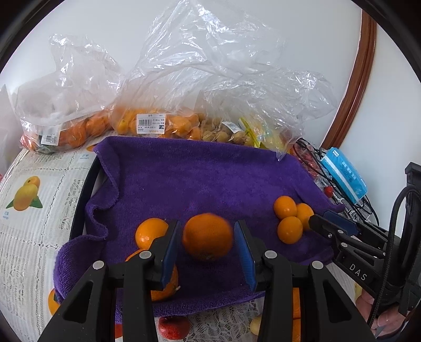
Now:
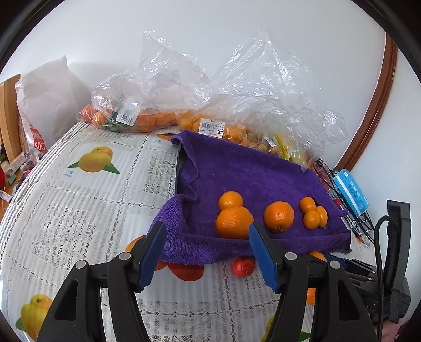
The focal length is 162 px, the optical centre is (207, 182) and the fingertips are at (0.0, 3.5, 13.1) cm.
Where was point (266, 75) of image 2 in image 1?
[188, 33]
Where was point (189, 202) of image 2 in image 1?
[99, 241]
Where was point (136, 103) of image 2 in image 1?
[57, 118]
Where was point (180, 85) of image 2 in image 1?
[92, 83]
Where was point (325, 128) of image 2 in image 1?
[300, 96]
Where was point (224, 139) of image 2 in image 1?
[165, 135]
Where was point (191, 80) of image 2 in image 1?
[99, 73]
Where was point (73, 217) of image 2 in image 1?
[11, 264]
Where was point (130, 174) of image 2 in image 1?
[50, 207]
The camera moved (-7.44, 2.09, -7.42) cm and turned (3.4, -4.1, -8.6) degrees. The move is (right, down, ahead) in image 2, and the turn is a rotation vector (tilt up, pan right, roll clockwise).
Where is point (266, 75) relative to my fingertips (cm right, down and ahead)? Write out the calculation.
Match in image 1: (188, 33)
Lens distortion: too large to triangulate
Estimated depth ~ 18.4 cm
Right of the camera ~ 8.4 cm
Down from the camera ~ -15.4 cm
From the fingertips = (right, down, depth) - fingertips = (8.4, -15.4, 18.4) - (0.0, 3.5, 13.1) = (8.4, -18.9, 5.3) cm
Would closing now pinch that exact spot? no
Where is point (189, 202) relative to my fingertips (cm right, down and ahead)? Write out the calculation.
Match in image 1: (99, 241)
Lens distortion: too large to triangulate
Estimated depth ~ 19.1 cm
Right of the camera = (x - centre x) * depth / focal length = (189 - 207) * 19.1 / 162 = -2.1 cm
Down from the camera = (y - centre y) * depth / focal length = (202 - 182) * 19.1 / 162 = 2.4 cm
From the fingertips = (right, down, depth) - fingertips = (-2.1, 2.4, 19.1) - (0.0, 3.5, 13.1) = (-2.1, -1.1, 6.0) cm
Would closing now pinch that exact spot? no
